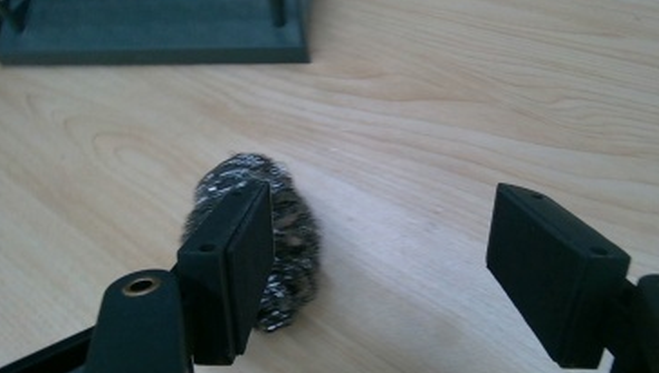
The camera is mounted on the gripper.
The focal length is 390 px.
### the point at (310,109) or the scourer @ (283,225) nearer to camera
The scourer @ (283,225)

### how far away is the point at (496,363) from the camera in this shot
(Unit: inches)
5.6 in

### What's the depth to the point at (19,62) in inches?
11.5 in

